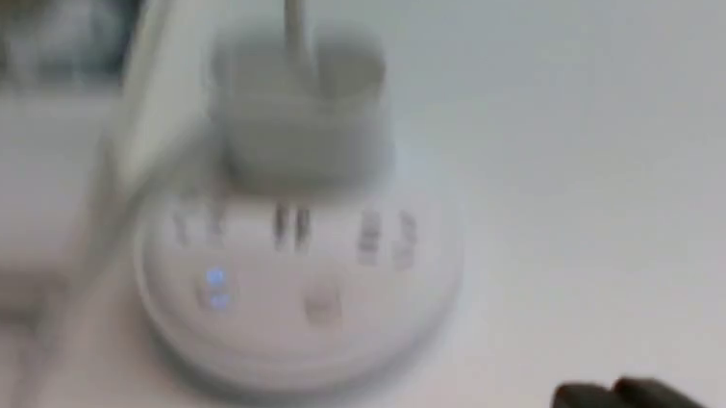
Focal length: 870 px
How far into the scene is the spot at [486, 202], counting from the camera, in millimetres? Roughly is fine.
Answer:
371
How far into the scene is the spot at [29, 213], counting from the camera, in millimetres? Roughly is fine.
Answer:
351
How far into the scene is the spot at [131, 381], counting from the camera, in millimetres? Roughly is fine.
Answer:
342
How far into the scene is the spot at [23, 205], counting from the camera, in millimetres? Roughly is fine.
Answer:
354
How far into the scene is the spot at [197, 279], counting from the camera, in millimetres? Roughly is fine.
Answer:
334
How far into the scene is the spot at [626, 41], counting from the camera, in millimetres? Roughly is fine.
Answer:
410
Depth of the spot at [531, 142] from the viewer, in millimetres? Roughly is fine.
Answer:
385
